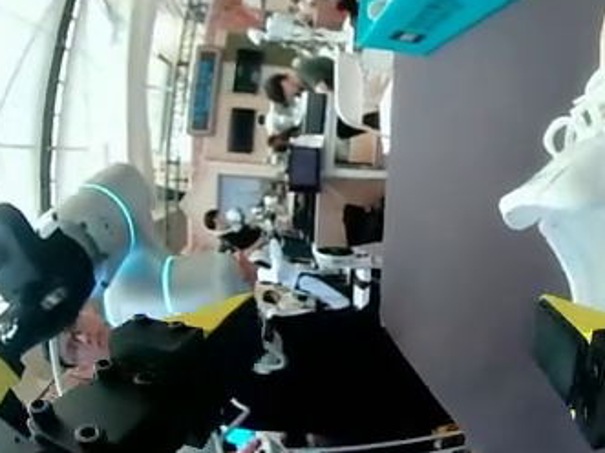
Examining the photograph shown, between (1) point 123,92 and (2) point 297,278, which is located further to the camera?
(1) point 123,92

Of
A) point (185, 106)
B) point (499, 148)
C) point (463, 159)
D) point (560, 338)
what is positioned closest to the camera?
point (560, 338)

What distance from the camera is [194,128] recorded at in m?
7.008

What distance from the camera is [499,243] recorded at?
0.439m

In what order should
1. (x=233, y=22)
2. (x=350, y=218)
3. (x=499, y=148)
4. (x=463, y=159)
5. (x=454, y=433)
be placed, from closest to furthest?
(x=499, y=148), (x=463, y=159), (x=454, y=433), (x=350, y=218), (x=233, y=22)

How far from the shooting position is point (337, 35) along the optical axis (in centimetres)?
470.8

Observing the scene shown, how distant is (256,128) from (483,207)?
6776 mm

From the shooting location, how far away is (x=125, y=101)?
257.97 inches

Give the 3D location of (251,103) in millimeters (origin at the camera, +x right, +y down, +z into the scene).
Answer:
(-1015, -2237, 6891)

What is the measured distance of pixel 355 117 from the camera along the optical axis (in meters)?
1.796

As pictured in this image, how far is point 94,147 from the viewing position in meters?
6.902

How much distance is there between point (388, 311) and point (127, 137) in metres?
7.142

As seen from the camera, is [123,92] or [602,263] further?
[123,92]

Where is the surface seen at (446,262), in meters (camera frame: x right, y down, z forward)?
(0.234, 0.063, 0.601)

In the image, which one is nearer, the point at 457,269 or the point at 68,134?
the point at 457,269

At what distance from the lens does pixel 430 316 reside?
666mm

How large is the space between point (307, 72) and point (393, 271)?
2338mm

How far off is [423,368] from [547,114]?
1.790 feet

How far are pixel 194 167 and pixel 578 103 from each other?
7450mm

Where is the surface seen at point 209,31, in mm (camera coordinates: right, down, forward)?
(-1950, -3541, 6524)

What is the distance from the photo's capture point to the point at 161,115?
7064 mm

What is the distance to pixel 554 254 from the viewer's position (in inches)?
12.99

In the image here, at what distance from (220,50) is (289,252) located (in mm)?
5079
